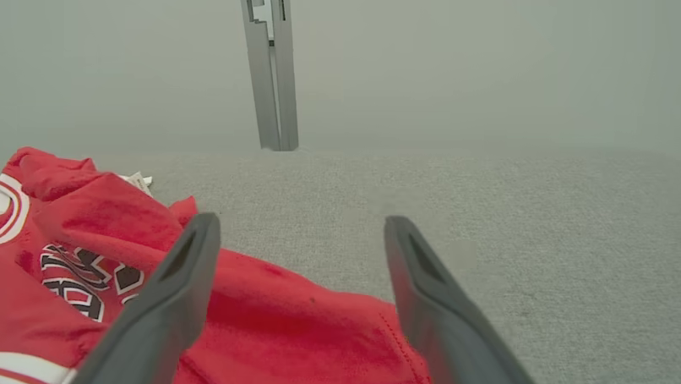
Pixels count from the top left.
How far off is the red cloth located at (296, 337) from whoever took this picture? ~227 mm.
How far off is the spot at (407, 28) from whoever took this picture? ~682 mm.
How far off is the spot at (110, 60) from whoever took this picture? ~711 mm.
How far off is the spot at (667, 208) from whoever took this picture? ~369 mm.
How far off is the spot at (252, 379) from whoever took this picture? ~209 mm.
How far off is the spot at (532, 207) from whoever took this picture? ~361 mm.
What is the distance between the camera and the spot at (167, 156)? ~471 mm.
